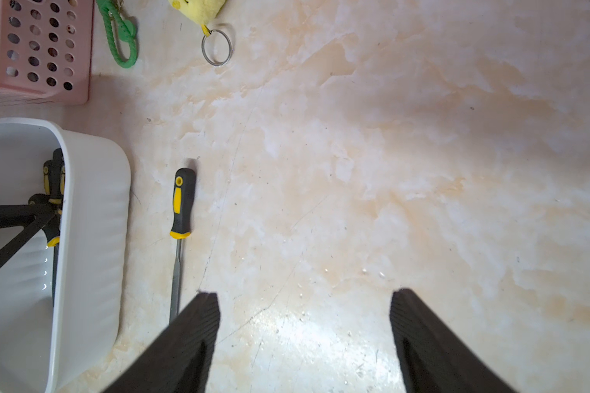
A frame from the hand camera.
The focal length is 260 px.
(1) gripper-frame offset to the shallow white plastic storage box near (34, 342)? (Unit: cm) Roughly is fine. Answer in a sentence.
Solution: It's 30 cm left, 21 cm down and 11 cm forward.
